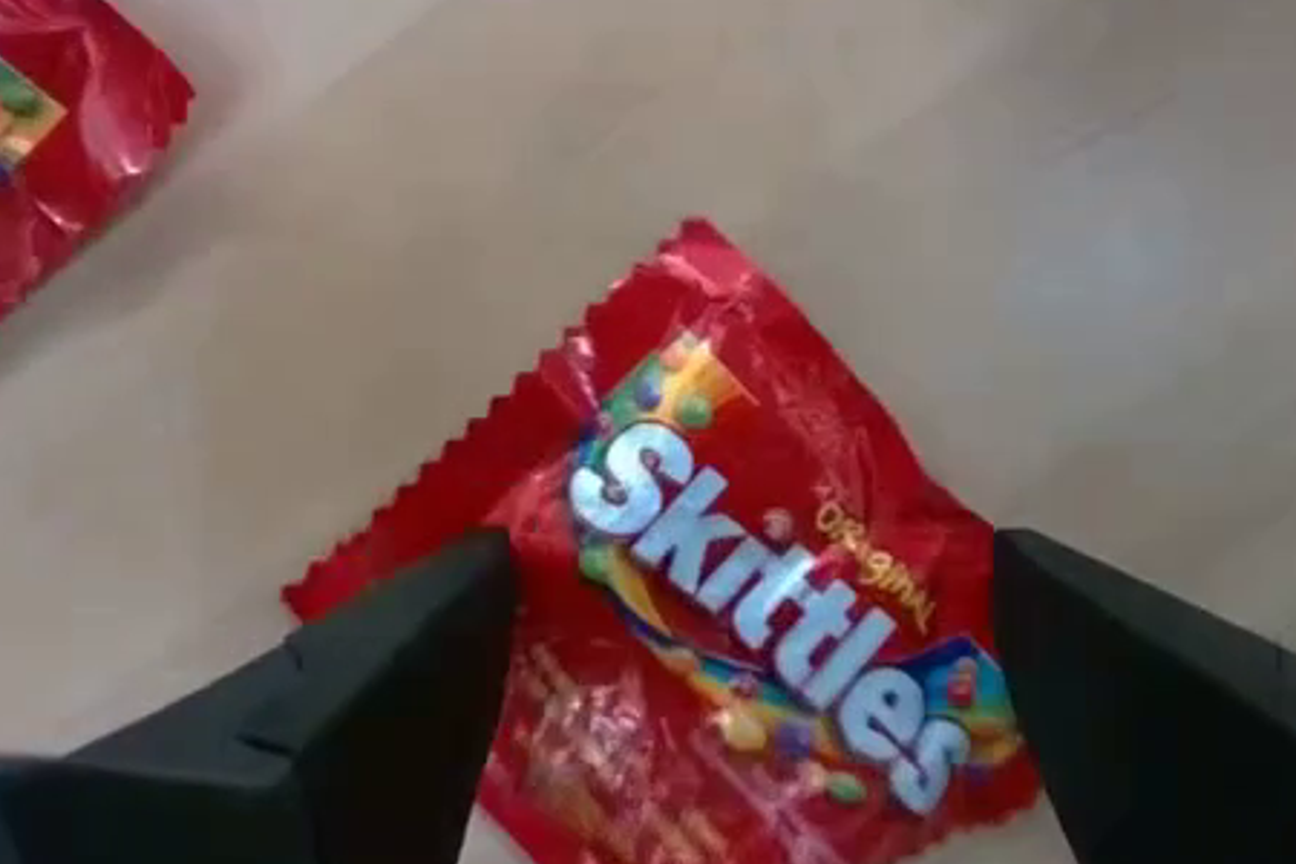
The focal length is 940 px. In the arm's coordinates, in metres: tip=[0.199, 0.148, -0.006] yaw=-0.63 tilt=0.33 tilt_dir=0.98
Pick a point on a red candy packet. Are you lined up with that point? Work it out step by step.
Red candy packet: at (758, 732)
Going straight down, the gripper lands at: (763, 577)
Error right in the image ≈ -0.001 m
Error up in the image ≈ -0.018 m
Image right, in the arm's axes = (cos(yaw), sin(yaw)) = (cos(-0.63), sin(-0.63)) = (0.808, -0.589)
Image up, in the arm's axes = (-sin(yaw), cos(yaw)) = (0.589, 0.808)
Move = error right * image right + error up * image up = -0.001 * (0.808, -0.589) + (-0.018) * (0.589, 0.808) = (-0.011, -0.014) m
Goal = tip + move = (0.199, 0.148) + (-0.011, -0.014) = (0.188, 0.134) m
Distance to move = sqrt((-0.011)^2 + (-0.014)^2) = 0.018 m
Lined up (within 0.02 m)? 0.018 < 0.02, so yes
